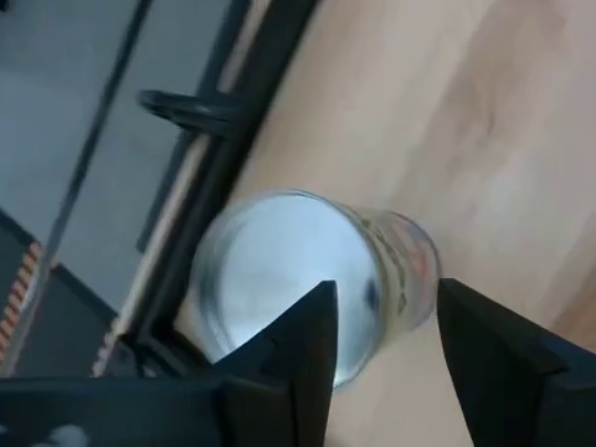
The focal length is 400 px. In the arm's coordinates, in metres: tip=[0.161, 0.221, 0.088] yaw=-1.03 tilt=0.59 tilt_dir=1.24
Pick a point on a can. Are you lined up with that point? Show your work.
Can: at (291, 240)
Spot straight below the gripper: (386, 297)
Offset right in the picture: about -0.027 m
Offset up in the picture: about 0.016 m
Picture right, in the arm's axes = (cos(yaw), sin(yaw)) = (cos(-1.03), sin(-1.03)) = (0.515, -0.857)
Picture up, in the arm's axes = (-sin(yaw), cos(yaw)) = (0.857, 0.515)
Move = offset right * picture right + offset up * picture up = -0.027 * (0.515, -0.857) + 0.016 * (0.857, 0.515) = (0.000, 0.031) m
Goal = tip + move = (0.161, 0.221) + (0.000, 0.031) = (0.161, 0.252) m
Distance to move = sqrt(0.000^2 + 0.031^2) = 0.031 m
Lined up (within 0.02 m)? 0.031 >= 0.02, so no
